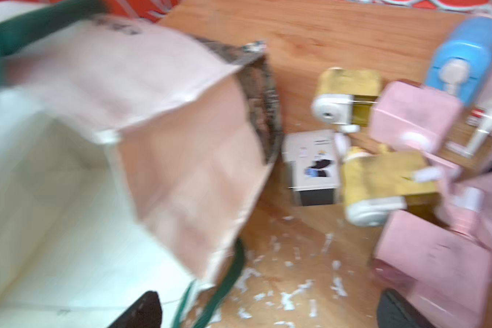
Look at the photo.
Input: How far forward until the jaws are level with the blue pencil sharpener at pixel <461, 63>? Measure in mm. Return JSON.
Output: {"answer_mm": 234}
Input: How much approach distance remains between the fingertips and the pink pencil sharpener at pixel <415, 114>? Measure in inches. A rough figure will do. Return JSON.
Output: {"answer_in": 8}
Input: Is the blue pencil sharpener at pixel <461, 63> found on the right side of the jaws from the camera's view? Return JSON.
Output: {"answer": true}
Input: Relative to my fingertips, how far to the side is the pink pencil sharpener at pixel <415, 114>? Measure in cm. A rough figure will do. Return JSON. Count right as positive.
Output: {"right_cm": 16}
